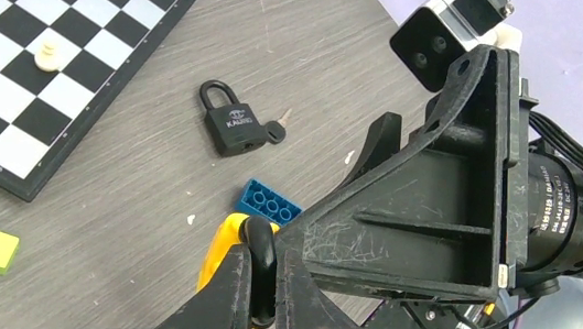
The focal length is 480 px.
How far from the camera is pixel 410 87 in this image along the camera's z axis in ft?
2.44

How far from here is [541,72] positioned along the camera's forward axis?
0.72 meters

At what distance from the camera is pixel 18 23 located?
42.9 centimetres

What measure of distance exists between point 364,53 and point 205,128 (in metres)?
0.32

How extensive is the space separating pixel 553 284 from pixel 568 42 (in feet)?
1.24

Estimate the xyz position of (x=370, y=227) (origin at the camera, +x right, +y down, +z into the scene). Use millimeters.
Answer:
(29, 23, 176)

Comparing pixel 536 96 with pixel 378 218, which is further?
pixel 536 96

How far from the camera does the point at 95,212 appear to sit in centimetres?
40.6

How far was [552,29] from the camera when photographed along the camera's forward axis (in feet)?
2.27

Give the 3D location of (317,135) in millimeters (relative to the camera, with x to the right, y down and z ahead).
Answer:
(31, -34, 591)

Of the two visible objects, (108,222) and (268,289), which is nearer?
(268,289)

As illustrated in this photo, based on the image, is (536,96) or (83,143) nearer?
(83,143)

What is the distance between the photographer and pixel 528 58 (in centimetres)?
72.8

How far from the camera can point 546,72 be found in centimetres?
71.9

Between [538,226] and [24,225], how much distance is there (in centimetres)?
36.2

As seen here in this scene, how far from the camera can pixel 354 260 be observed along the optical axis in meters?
0.17

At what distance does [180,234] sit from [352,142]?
0.27 metres
